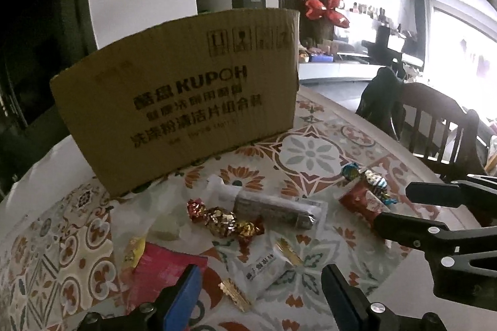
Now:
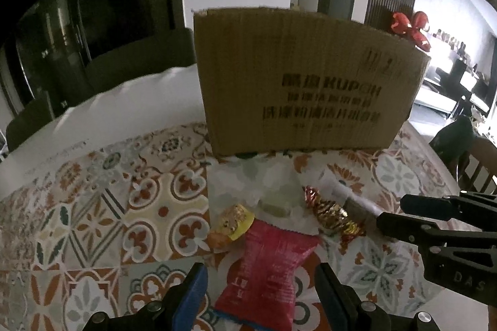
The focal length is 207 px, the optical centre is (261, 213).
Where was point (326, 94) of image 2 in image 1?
[184, 99]
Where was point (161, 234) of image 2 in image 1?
[83, 285]
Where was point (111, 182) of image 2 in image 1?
[46, 247]
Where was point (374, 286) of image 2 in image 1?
[293, 288]
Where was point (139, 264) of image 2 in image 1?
[73, 315]
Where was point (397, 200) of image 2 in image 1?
[309, 179]
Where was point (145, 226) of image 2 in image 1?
[72, 280]
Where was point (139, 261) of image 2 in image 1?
[72, 312]
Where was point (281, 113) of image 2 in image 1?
[150, 136]
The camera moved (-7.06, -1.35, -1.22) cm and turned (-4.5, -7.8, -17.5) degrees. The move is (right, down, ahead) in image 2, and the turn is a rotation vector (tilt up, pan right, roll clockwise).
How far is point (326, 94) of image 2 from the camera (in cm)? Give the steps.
Same point in image 1: (184, 99)
Lens distortion: too large to triangulate
Depth by eye ≈ 16.0 cm
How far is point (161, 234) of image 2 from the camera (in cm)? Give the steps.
Same point in image 1: (83, 285)
Lens distortion: too large to triangulate
Depth by eye ≈ 17.0 cm
